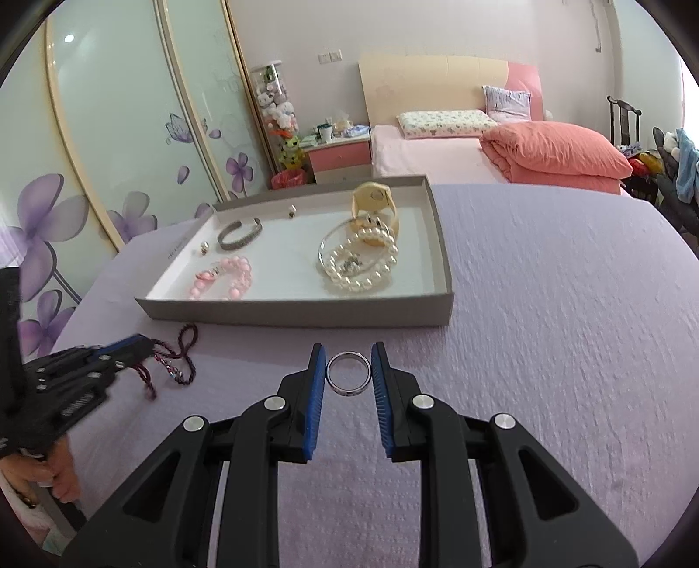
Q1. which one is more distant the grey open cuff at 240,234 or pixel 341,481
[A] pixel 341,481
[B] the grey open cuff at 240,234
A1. [B]

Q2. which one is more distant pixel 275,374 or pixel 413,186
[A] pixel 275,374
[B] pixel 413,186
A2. [B]

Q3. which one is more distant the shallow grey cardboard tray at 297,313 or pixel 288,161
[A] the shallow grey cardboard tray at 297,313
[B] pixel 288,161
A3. [B]

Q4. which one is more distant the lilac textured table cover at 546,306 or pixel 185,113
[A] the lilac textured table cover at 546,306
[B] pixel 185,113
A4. [B]

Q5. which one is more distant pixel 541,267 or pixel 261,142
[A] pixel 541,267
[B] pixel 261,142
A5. [B]

